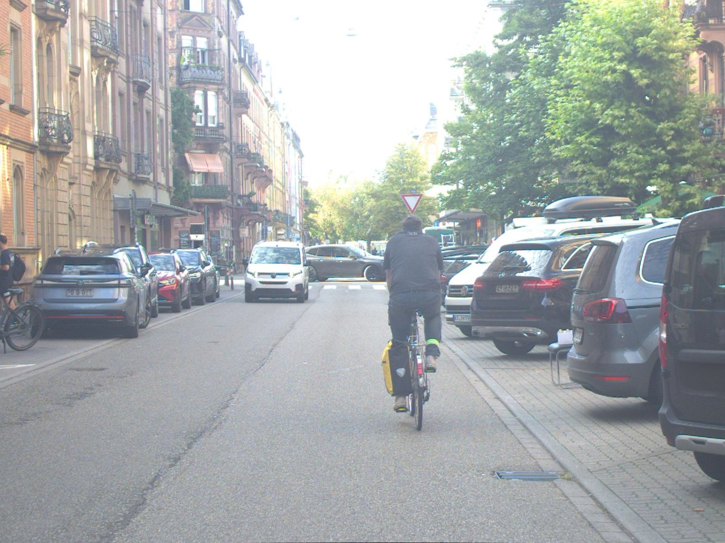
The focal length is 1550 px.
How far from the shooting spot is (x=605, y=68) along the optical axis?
42.5 metres

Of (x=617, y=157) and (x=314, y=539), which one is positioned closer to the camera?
(x=314, y=539)

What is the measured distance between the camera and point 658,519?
8815mm

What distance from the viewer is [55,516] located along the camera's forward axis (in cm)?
889

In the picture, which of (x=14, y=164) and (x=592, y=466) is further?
(x=14, y=164)

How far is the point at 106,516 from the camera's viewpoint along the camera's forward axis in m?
9.07

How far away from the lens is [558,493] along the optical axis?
9964 millimetres

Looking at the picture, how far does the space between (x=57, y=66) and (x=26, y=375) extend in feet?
80.6

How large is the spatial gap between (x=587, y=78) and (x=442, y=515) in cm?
3677

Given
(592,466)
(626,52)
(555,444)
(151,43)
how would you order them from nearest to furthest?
1. (592,466)
2. (555,444)
3. (626,52)
4. (151,43)

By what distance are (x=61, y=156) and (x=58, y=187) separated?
0.84 m

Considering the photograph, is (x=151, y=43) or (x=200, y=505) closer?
(x=200, y=505)

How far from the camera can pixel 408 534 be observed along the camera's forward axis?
845 centimetres

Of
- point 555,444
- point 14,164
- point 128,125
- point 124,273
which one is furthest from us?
point 128,125

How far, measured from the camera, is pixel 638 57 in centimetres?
4248

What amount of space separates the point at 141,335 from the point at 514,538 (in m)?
19.0

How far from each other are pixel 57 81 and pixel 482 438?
102 feet

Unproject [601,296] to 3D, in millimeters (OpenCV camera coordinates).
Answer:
(2046, 215, 13265)

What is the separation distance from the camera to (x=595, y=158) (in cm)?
4559

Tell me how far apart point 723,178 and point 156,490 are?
44.6 metres

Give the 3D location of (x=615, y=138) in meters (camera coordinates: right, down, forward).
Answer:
(7.22, -3.77, 44.30)

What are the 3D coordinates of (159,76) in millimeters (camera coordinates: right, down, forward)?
(-7882, -7512, 60201)

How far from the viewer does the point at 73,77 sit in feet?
142
